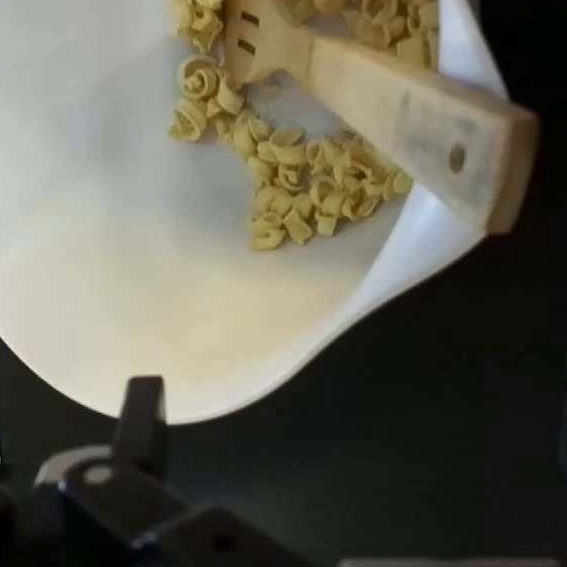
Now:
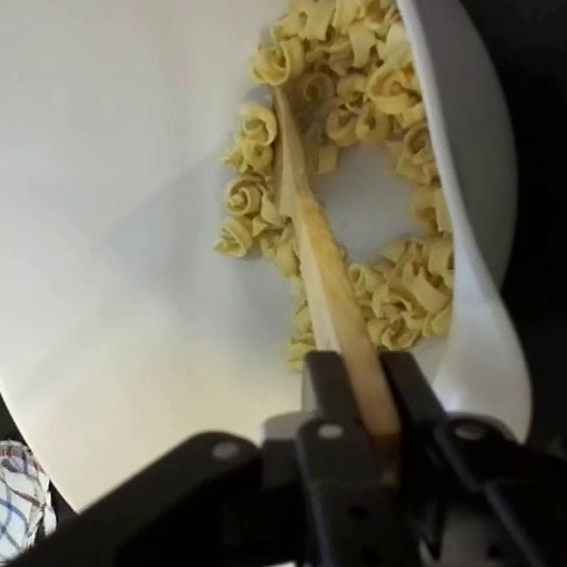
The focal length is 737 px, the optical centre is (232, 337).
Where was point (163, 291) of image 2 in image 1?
[112, 175]
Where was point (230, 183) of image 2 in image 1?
[185, 62]
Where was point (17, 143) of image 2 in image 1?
out of view
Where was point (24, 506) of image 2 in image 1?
out of view
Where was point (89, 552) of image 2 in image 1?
on the gripper
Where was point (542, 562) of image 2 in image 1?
on the gripper
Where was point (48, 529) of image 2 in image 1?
out of view
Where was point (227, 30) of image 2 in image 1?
out of view
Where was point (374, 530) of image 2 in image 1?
on the gripper
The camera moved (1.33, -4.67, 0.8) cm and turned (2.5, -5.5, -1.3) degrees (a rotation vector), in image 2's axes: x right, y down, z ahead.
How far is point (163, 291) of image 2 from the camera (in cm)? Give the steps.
Same point in image 1: (112, 175)
Lens distortion: small
Corrected for the turn = (112, 175) rotated by (-2.5, 5.5, 1.3) degrees = (188, 208)
Shift in y = 208 - 291 = -83 px
Pixels from centre = 208 - 337 = -129 px
Depth = (focal length × move down - pixels from centre × move ahead) / shift = (737 × (-4.67) - (-129) × 0.8) / (-83) = (-3441.79 - (-103.2)) / (-83) = -3338.59 / (-83) = 40.2 cm
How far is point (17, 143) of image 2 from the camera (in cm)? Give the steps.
Same point in image 1: out of view, so can't triangulate
Depth by eye ≈ 37.3 cm
